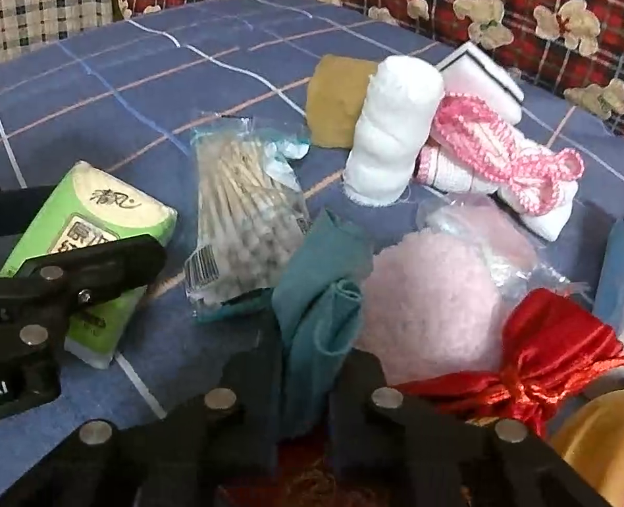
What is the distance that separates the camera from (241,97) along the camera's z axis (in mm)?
269

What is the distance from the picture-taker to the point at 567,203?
0.646 feet

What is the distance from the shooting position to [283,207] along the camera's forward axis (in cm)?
16.6

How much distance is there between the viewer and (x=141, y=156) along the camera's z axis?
21.5 cm

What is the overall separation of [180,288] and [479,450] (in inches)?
5.14

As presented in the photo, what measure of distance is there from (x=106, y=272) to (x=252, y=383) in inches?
2.42

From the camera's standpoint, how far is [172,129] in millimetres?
234

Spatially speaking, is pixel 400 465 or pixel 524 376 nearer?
pixel 400 465

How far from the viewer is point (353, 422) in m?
0.080

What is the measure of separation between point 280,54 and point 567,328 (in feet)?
1.076

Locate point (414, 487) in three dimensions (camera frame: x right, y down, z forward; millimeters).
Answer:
(17, 39, 58)

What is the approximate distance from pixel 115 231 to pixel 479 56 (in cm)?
21.3

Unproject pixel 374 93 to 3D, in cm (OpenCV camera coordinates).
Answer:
(2.8, -7.1, 17.0)

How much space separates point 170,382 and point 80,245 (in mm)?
59

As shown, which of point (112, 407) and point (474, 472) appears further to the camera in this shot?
point (112, 407)

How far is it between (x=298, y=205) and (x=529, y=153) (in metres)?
0.134

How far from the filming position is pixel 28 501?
0.046m

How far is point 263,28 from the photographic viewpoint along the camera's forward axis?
379 mm

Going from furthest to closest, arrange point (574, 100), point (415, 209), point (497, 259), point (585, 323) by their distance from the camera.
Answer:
1. point (574, 100)
2. point (415, 209)
3. point (497, 259)
4. point (585, 323)

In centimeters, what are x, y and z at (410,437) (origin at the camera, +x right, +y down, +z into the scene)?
(1.9, 3.6, 7.1)

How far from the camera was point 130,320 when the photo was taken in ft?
0.490

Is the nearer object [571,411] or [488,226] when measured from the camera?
[571,411]

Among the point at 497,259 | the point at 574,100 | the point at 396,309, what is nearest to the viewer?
the point at 396,309
